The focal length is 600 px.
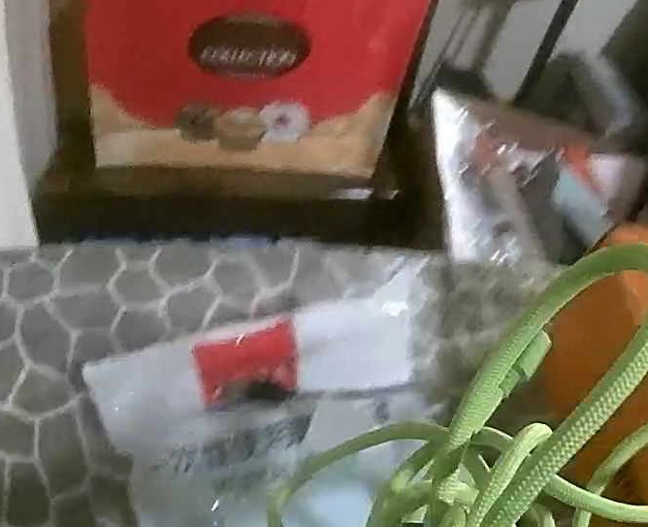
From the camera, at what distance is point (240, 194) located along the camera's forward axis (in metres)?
0.665

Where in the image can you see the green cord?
[531,466]

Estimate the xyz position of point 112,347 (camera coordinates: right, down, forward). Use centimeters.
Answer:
(-10.9, 3.8, 29.0)

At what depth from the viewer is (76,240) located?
2.214ft

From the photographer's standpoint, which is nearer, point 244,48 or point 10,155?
point 10,155

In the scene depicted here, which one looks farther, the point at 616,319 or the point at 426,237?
the point at 426,237

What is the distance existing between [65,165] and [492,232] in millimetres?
499

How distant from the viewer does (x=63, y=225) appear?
655 millimetres

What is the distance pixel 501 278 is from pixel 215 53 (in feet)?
1.218

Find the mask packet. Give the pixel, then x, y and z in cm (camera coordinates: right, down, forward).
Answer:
(259, 427), at (-2.8, 6.8, 24.7)

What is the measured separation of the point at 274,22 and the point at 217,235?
265 mm

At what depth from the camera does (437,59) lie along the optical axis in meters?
1.080

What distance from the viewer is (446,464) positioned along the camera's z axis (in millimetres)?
121

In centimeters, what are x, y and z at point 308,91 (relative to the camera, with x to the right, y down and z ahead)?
(-2.1, -18.1, 61.5)

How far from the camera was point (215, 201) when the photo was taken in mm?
668

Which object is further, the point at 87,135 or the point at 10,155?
the point at 87,135

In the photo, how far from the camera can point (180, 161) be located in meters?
0.663

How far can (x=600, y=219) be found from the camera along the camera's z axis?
667 millimetres

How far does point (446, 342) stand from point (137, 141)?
0.455 m
